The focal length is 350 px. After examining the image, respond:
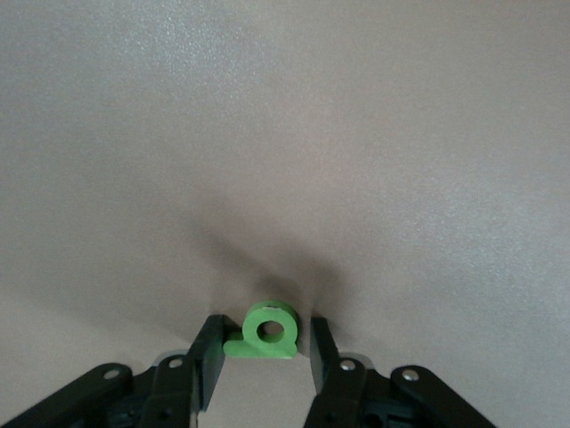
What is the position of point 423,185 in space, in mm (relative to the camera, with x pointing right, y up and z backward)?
(55, 13, -139)

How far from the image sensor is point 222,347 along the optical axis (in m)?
0.15

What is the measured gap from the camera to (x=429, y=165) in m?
0.14

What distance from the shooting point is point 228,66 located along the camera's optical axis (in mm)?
134

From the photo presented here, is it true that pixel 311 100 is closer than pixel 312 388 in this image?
Yes

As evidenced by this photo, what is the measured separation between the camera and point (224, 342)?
15.0 cm

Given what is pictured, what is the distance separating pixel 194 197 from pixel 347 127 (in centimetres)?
6.9

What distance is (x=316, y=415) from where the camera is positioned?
0.09m

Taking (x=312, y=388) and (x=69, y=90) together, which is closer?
(x=69, y=90)

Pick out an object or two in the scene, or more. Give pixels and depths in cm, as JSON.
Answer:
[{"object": "green letter", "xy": [266, 332], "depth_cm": 15.4}]

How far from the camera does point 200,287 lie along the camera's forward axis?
15.2 cm

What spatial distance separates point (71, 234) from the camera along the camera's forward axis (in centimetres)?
15.0

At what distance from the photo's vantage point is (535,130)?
0.13 metres

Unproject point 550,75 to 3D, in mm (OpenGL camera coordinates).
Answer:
(99, 54, -129)

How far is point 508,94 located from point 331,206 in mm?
80

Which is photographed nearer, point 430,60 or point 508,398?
point 430,60

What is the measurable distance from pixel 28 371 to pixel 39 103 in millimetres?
124

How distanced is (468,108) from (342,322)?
0.333 ft
